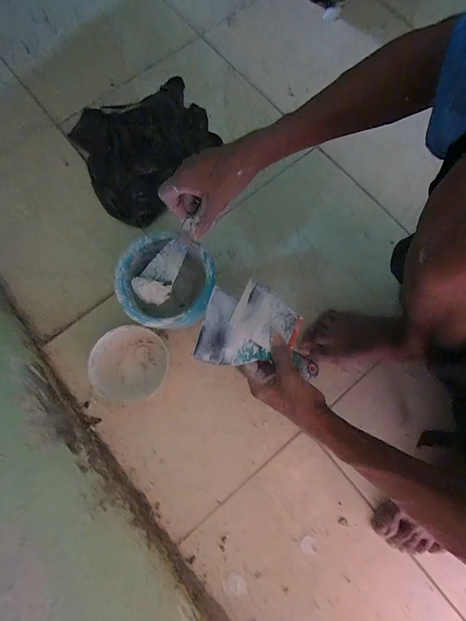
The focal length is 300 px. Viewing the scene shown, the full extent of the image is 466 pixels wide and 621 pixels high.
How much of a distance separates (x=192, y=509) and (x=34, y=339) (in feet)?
1.292

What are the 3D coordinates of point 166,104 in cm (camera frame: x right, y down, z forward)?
(-14.0, -43.3, 62.9)

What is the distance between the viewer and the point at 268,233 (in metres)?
0.580

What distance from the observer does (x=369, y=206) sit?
0.613 m

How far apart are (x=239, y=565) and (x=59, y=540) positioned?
0.937 ft

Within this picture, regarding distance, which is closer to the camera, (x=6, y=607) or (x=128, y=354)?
(x=6, y=607)

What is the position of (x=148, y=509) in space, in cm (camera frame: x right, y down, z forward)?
(-13.2, 31.2, 46.9)

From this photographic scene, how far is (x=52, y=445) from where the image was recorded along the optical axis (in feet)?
1.288

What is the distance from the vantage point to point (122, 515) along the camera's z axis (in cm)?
42.1

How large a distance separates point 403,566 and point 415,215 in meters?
0.605

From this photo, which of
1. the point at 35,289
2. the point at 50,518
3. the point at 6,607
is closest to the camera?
the point at 6,607

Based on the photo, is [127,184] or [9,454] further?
[127,184]

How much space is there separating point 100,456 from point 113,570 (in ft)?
0.555

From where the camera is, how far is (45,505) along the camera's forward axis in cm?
31.4

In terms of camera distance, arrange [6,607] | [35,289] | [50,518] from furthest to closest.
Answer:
[35,289] → [50,518] → [6,607]

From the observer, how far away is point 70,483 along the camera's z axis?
0.373m

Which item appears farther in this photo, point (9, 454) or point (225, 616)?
point (225, 616)

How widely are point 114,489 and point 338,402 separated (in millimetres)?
378

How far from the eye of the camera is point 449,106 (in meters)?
0.266

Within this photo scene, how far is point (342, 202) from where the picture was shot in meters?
0.606

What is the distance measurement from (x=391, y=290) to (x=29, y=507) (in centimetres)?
59.9

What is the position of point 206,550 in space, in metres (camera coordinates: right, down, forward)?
(-0.040, 0.368, 0.459)

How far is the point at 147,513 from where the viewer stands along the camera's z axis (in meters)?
0.465
